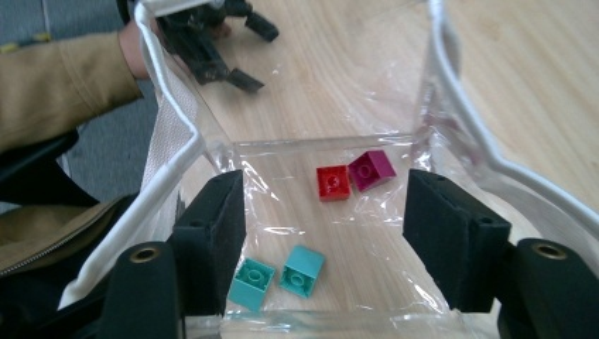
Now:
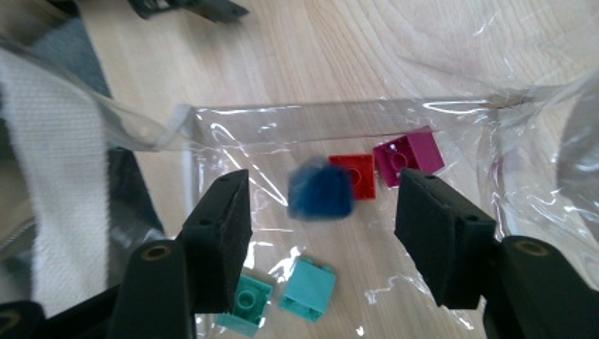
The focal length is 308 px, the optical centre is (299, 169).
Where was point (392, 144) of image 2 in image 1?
[358, 159]
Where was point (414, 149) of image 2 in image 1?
[374, 161]
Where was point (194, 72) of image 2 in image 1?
[226, 121]
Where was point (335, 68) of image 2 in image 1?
[320, 118]
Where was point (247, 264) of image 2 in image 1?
[255, 253]
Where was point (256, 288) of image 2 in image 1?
[262, 268]
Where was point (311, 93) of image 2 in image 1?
[304, 133]
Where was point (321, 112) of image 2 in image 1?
[311, 144]
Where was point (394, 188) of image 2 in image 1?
[364, 193]
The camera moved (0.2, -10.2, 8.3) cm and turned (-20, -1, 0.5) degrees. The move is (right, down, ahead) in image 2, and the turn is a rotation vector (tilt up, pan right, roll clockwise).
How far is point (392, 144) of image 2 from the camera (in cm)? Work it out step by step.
Match in image 1: (358, 159)
Lens distortion: small
Without the rotation = (358, 159) rotated by (20, 1, -0.5) degrees = (368, 45)
Disparity in y = 45 − 144 = -99 px
Pixels from centre = 45 − 169 = -124 px
Depth = (focal length × move down − pixels from centre × move ahead) / disparity = (308 × (-10.2) − (-124) × 8.3) / (-99) = (-3141.6 − (-1029.2)) / (-99) = -2112.4 / (-99) = 21.3 cm
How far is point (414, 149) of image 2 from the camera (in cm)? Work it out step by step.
Match in image 1: (374, 161)
Lens distortion: small
Without the rotation = (374, 161) rotated by (20, 1, -0.5) degrees = (385, 47)
Disparity in y = 47 − 149 = -102 px
Pixels from centre = 47 − 169 = -122 px
Depth = (focal length × move down − pixels from centre × move ahead) / disparity = (308 × (-10.2) − (-122) × 8.3) / (-102) = (-3141.6 − (-1012.6)) / (-102) = -2129 / (-102) = 20.9 cm
